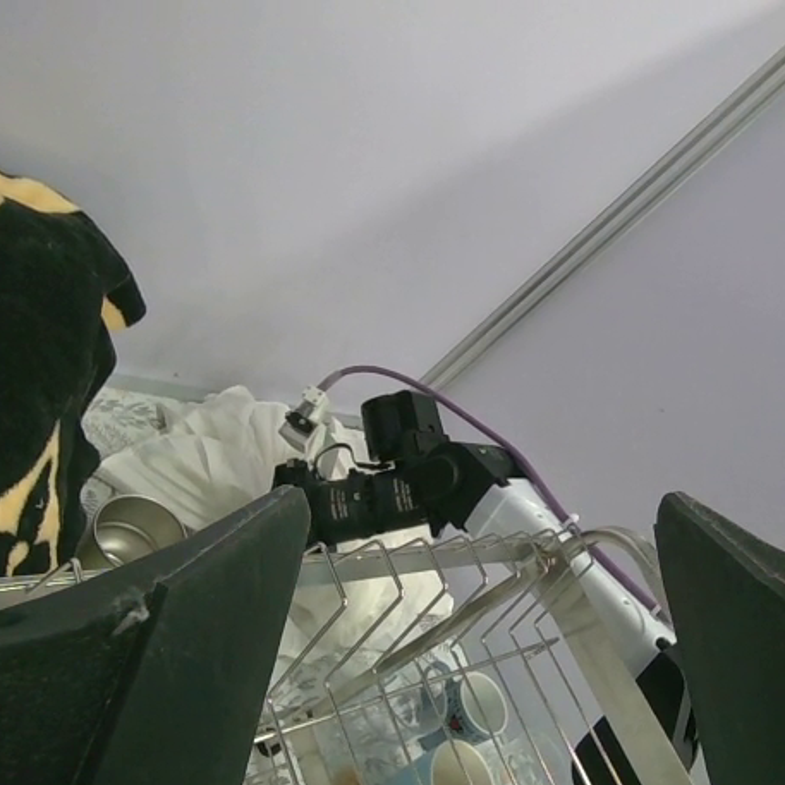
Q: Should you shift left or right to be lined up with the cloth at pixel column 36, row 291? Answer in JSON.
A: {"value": "left"}
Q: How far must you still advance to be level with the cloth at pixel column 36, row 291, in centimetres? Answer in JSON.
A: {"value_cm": 25.4}
